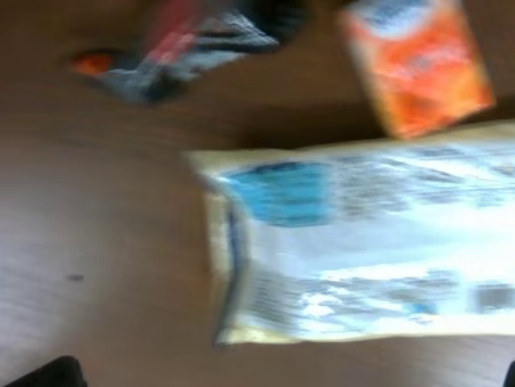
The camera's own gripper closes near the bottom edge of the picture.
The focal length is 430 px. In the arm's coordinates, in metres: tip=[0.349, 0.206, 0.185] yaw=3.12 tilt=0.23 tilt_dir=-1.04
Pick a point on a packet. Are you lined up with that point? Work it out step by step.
Packet: at (384, 237)
Where the gripper would land: (325, 221)
Offset right in the image ≈ 0.033 m
Offset up in the image ≈ -0.009 m
Image right, in the arm's axes = (cos(yaw), sin(yaw)) = (cos(3.12), sin(3.12)) = (-1.000, 0.022)
Image up, in the arm's axes = (-sin(yaw), cos(yaw)) = (-0.022, -1.000)
Move = offset right × image right + offset up × image up = 0.033 × (-1.000, 0.022) + (-0.009) × (-0.022, -1.000) = (-0.033, 0.010) m
New position = tip + move = (0.349, 0.206) + (-0.033, 0.010) = (0.316, 0.216) m
Distance to move = √((-0.033)² + 0.010²) = 0.034 m
Lined up (within 0.02 m)? 0.034 ≥ 0.02, so no
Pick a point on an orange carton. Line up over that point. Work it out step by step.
Orange carton: at (415, 48)
Where the gripper would land: (325, 221)
Offset right in the image ≈ 0.044 m
Offset up in the image ≈ 0.093 m
Image right, in the arm's axes = (cos(yaw), sin(yaw)) = (cos(3.12), sin(3.12)) = (-1.000, 0.022)
Image up, in the arm's axes = (-sin(yaw), cos(yaw)) = (-0.022, -1.000)
Move = offset right × image right + offset up × image up = 0.044 × (-1.000, 0.022) + 0.093 × (-0.022, -1.000) = (-0.046, -0.092) m
New position = tip + move = (0.349, 0.206) + (-0.046, -0.092) = (0.303, 0.114) m
Distance to move = √((-0.046)² + (-0.092)²) = 0.103 m
Already lined up (within 0.02 m)? 0.103 ≥ 0.02, so no
